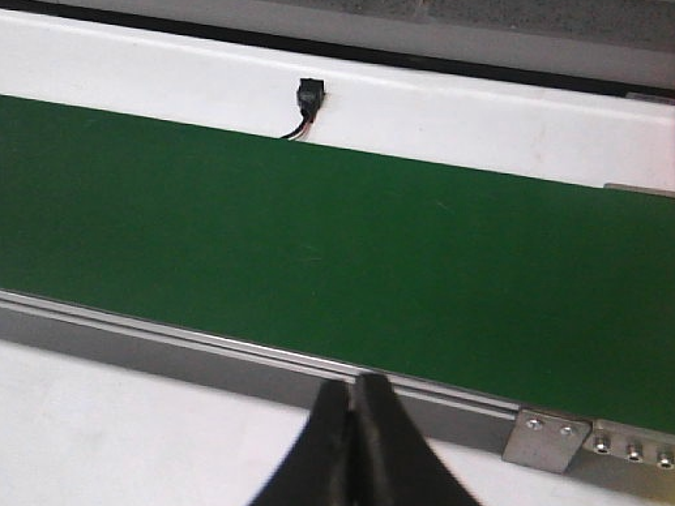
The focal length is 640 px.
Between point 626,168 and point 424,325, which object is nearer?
point 424,325

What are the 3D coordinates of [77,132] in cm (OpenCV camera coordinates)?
(-17.4, -8.1, 43.7)

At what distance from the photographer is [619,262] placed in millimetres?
352

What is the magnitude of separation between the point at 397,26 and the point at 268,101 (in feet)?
0.413

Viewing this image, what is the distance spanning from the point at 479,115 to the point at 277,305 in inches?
10.72

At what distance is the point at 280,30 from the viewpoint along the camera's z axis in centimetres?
58.5

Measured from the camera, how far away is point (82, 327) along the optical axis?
372mm

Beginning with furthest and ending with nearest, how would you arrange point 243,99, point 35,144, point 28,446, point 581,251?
point 243,99 > point 35,144 > point 28,446 > point 581,251

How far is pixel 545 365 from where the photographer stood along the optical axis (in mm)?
319

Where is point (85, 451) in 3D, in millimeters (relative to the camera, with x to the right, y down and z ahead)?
(-146, 115, 379)

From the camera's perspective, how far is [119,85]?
57.4 cm

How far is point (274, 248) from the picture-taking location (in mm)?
371

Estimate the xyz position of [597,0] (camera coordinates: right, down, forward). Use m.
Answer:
(0.187, -0.182, 0.464)

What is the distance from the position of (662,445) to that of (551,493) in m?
0.076

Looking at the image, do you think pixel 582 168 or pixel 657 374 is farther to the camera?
pixel 582 168

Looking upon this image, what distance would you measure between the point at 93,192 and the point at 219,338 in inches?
5.42

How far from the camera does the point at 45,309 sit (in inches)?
14.47

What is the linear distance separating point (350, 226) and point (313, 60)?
258mm

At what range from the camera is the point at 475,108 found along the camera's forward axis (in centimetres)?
53.1

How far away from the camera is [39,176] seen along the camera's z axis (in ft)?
1.363

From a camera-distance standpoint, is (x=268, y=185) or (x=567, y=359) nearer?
(x=567, y=359)

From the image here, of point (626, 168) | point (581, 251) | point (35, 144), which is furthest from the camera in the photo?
point (626, 168)

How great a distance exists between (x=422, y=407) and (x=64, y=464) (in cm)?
20.8
